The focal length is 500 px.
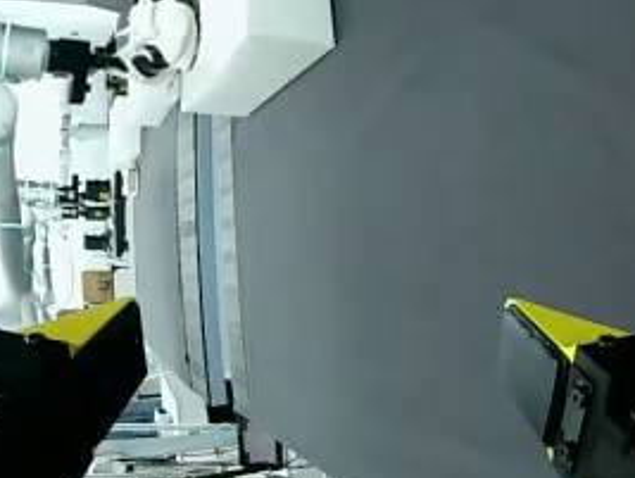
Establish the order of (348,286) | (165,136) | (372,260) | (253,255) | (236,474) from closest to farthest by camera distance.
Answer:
1. (372,260)
2. (348,286)
3. (253,255)
4. (165,136)
5. (236,474)

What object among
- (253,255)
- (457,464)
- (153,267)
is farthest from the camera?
(153,267)

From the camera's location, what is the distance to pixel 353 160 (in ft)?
2.189

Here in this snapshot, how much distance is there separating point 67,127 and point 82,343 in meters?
4.301

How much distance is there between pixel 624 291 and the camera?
13.19 inches

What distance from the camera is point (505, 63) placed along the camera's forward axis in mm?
422

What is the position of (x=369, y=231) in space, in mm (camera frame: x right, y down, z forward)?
(67, -8, 639)

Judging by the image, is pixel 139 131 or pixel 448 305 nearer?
pixel 448 305

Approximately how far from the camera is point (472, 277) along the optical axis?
1.588 ft

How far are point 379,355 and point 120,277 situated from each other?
420.7 centimetres

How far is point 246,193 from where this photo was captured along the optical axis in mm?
1039

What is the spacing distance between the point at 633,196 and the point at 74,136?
425.6 centimetres

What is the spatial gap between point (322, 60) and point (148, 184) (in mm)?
1667

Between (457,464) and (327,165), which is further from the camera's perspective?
(327,165)

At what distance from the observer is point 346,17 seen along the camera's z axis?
657 mm

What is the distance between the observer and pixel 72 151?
384.6 cm

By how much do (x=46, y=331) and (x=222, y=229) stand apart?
3.686 feet

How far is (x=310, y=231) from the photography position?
2.581 feet

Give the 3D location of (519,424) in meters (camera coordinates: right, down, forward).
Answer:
(0.188, 0.187, 0.432)

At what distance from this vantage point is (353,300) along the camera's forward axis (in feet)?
2.246

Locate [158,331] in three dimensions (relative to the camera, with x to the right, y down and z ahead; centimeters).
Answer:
(-69.2, 43.1, 211.1)

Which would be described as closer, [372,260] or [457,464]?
[457,464]

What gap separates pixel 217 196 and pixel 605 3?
1.029 m
